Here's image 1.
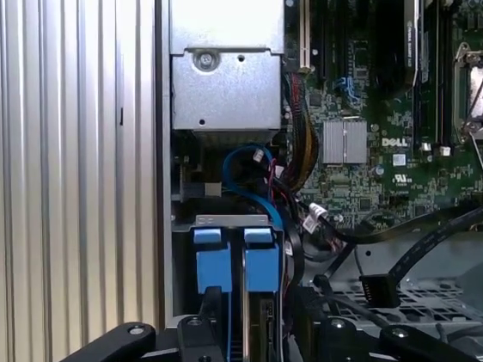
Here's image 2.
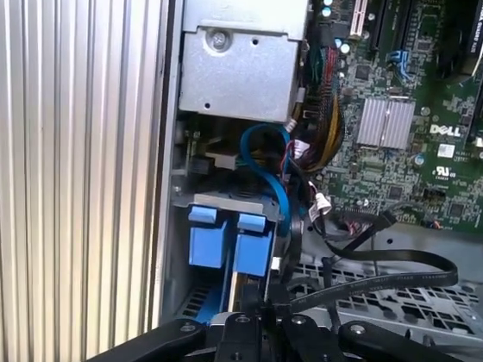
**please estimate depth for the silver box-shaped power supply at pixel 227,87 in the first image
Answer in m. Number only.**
0.196

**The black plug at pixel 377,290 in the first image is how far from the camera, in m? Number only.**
0.151

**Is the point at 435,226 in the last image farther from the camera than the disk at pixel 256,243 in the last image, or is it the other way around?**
point at 435,226 in the last image

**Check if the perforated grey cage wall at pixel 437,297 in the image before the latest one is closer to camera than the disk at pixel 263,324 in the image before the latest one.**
no

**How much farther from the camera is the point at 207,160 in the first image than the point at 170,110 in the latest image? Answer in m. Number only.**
0.079

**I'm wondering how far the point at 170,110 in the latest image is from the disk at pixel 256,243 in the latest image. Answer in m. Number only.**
0.095

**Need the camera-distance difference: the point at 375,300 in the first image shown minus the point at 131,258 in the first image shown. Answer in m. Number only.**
-0.203

